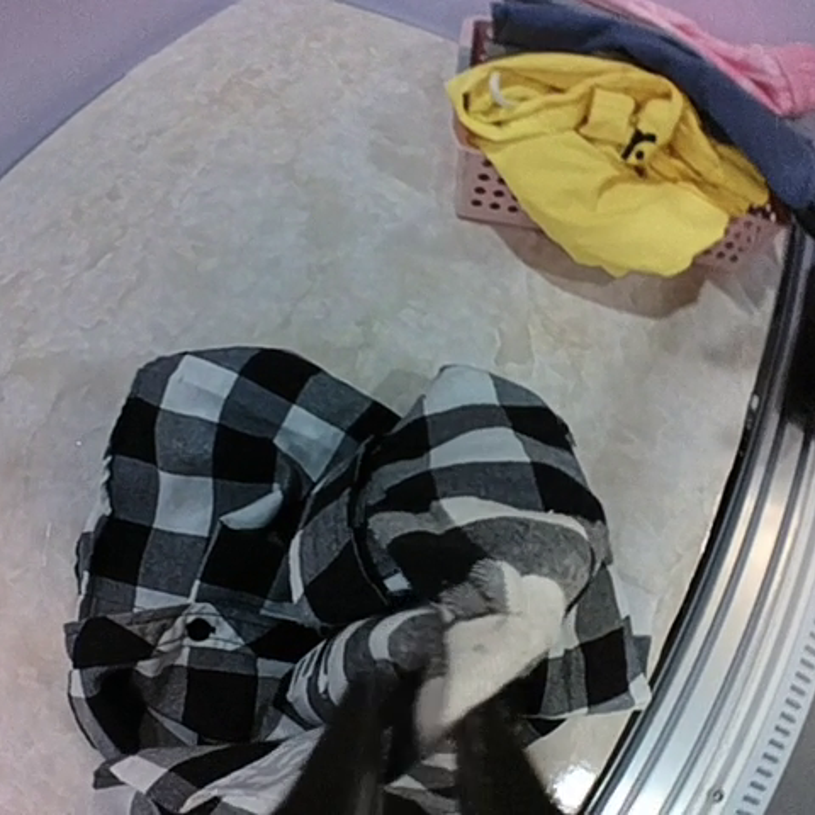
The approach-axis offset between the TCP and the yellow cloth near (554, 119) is 33.9 cm.
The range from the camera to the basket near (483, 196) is 43.1 cm.
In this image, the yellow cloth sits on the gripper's right.
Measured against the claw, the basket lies right.
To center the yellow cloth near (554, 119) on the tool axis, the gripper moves 9.2 cm to the right and 11.1 cm up.
